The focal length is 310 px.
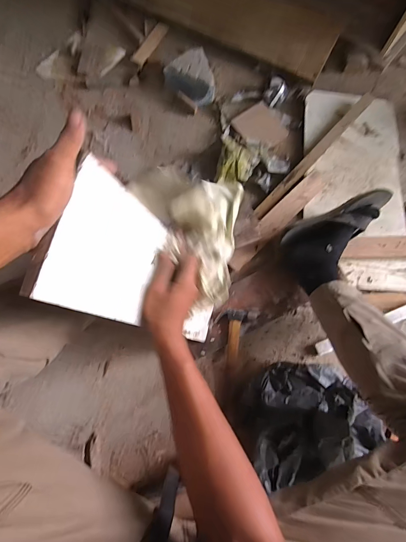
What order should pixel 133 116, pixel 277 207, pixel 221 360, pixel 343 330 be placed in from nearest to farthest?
pixel 343 330 < pixel 221 360 < pixel 277 207 < pixel 133 116

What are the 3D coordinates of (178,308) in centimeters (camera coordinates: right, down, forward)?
(-3.5, 5.2, 43.7)

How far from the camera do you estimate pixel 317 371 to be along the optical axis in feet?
2.302

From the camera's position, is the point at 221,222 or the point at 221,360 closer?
the point at 221,222

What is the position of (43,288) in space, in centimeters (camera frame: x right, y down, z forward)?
(-14.7, 1.6, 28.5)

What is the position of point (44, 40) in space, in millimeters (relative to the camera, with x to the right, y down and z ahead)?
(-476, -690, 928)

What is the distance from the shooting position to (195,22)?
911 millimetres

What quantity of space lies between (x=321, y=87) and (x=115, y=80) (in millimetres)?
608

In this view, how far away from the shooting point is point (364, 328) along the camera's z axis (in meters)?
0.553

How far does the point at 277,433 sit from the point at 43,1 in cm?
135.9

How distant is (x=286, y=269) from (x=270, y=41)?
66.2 cm

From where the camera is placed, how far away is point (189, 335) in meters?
0.633

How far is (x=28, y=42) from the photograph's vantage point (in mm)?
928

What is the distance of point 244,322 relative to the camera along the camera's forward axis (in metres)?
0.722

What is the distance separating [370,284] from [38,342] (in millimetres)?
733

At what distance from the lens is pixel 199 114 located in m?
0.882

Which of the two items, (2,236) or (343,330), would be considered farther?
(343,330)

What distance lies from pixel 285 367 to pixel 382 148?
0.650 metres

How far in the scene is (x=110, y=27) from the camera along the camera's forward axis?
938 millimetres

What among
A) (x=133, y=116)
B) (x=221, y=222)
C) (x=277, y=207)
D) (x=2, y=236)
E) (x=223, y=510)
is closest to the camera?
(x=2, y=236)

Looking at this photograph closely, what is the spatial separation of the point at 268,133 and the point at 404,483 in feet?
2.646

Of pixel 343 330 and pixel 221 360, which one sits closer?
pixel 343 330

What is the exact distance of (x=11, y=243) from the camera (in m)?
0.261
